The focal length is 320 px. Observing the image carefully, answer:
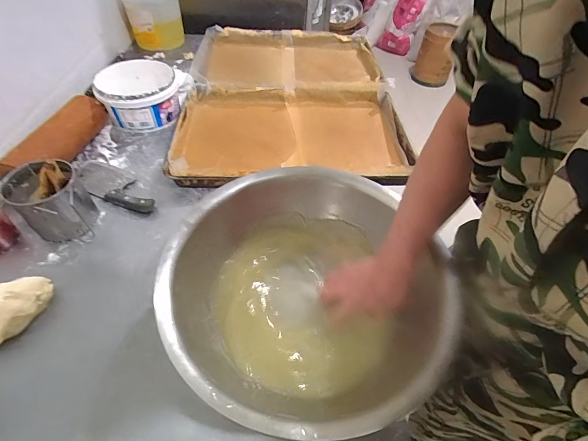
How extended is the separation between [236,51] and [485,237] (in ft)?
3.731

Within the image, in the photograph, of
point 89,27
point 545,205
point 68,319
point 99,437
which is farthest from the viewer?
point 89,27

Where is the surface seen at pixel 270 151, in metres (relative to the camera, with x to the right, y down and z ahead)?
(-0.061, -0.179, 0.837)

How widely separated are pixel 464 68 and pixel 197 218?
1.364 ft

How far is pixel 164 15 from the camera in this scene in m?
1.092

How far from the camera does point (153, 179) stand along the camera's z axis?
762 mm

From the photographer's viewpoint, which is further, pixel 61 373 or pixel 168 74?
pixel 168 74

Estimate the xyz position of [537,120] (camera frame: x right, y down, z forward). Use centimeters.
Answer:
(16.9, -6.9, 22.2)

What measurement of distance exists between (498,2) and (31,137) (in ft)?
2.755

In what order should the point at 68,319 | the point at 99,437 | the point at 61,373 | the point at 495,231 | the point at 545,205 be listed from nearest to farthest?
the point at 545,205 → the point at 495,231 → the point at 99,437 → the point at 61,373 → the point at 68,319

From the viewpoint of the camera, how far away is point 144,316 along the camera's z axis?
0.550 m

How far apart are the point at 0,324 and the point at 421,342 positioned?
64.5 cm

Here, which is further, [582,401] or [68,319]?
[68,319]

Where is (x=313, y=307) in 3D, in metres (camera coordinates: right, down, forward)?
(0.034, 0.153, 0.565)

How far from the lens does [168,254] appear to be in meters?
0.471

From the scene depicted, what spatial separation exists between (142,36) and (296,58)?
569mm

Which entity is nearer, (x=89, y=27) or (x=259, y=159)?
(x=259, y=159)

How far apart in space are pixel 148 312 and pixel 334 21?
7.481 ft

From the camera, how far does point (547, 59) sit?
0.197 meters

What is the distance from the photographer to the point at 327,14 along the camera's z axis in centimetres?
210.0

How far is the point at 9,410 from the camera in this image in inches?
17.90

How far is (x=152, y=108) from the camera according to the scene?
83.7 centimetres

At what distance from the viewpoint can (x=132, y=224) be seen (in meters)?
0.673
